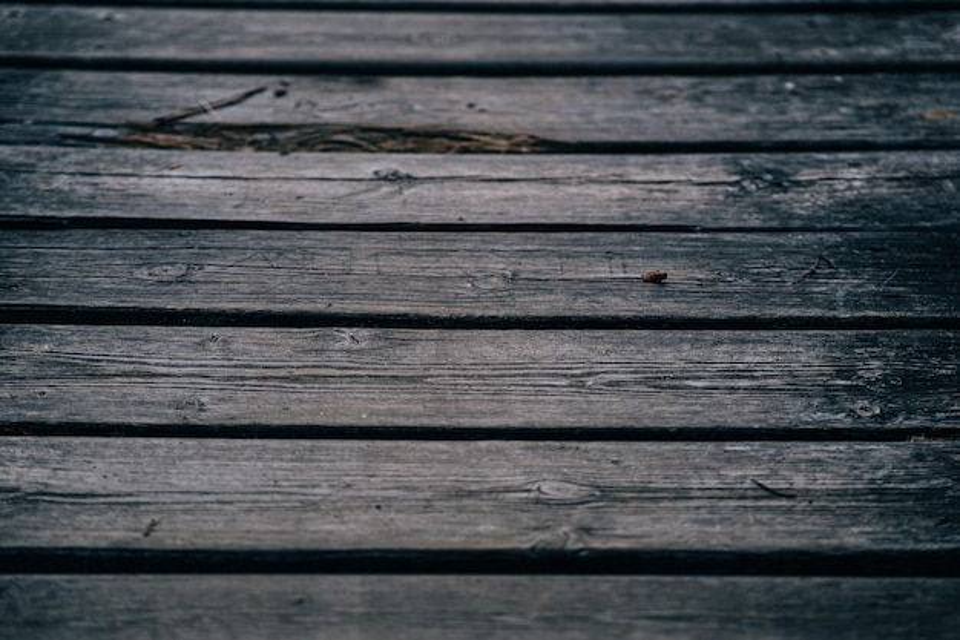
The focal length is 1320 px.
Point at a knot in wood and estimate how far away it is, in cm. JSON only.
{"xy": [563, 491], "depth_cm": 120.7}
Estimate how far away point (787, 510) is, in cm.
120.0
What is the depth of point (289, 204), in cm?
144.2
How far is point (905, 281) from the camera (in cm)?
137.3
